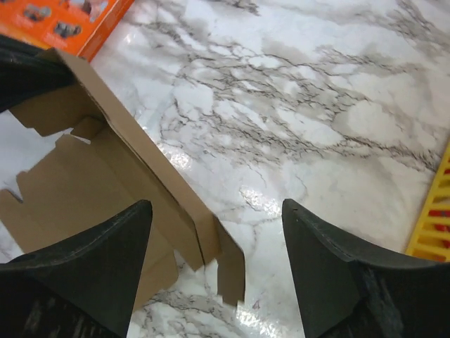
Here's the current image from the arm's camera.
- To get the partly brown cardboard box at 83,182 to the horizontal middle of the wrist-camera image, which way does it need to be moved sideways?
- Right.
- Which way should the gripper move sideways to get away from the orange printed razor box at 74,26, left or right?
- Right.
- Tell me if the orange printed razor box at 74,26 is up or down from the partly brown cardboard box at 83,182 in this photo.
- Up.
- Along the gripper's pointing axis, does a displacement of 40 cm leave the fingertips short of the plane level with the orange printed razor box at 74,26? Reply YES or NO.
- NO.
